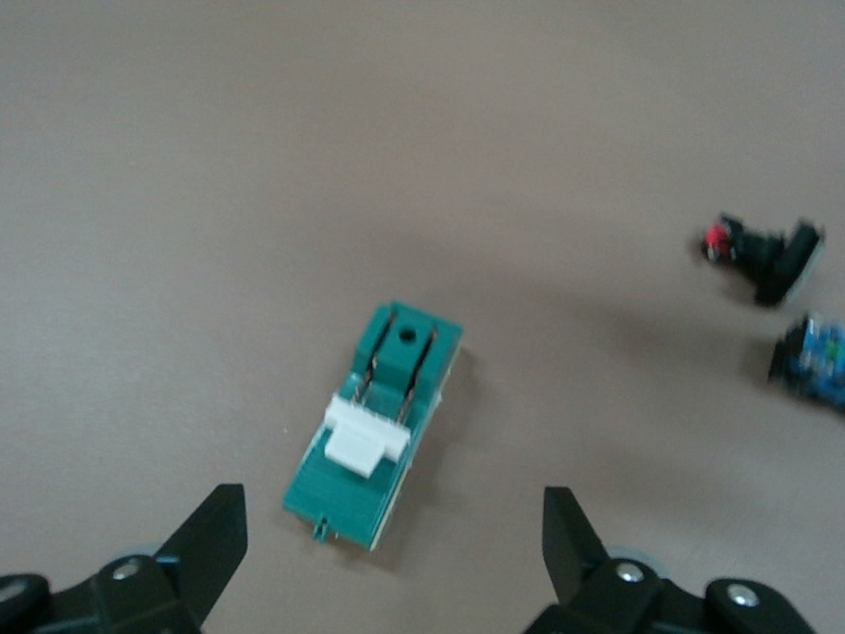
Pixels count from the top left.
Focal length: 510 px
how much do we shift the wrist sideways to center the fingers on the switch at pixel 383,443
Left by 0.8 cm.
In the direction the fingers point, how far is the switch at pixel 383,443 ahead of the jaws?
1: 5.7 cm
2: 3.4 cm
1
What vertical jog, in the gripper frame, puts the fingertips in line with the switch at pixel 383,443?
Up by 0.6 cm.
